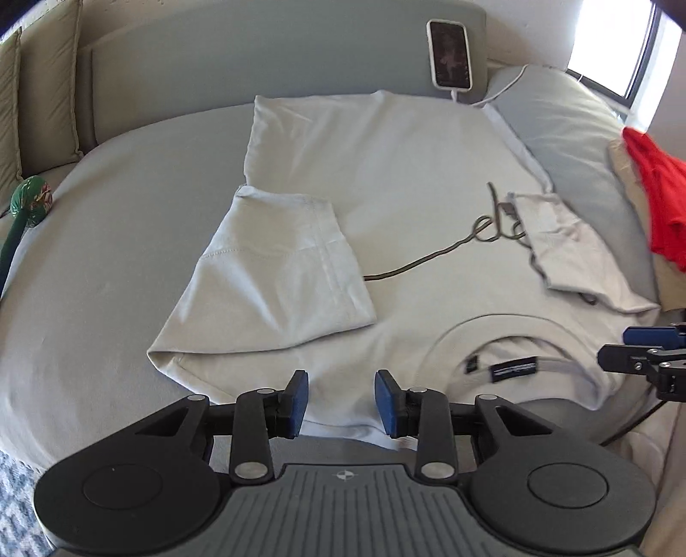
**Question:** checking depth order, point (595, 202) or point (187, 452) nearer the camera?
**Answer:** Checking point (595, 202) against point (187, 452), the one with less depth is point (187, 452).

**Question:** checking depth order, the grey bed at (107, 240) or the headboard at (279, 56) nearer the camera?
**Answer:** Checking the grey bed at (107, 240) against the headboard at (279, 56), the one with less depth is the grey bed.

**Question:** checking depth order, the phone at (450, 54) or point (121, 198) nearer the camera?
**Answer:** Checking the phone at (450, 54) against point (121, 198), the one with less depth is point (121, 198).

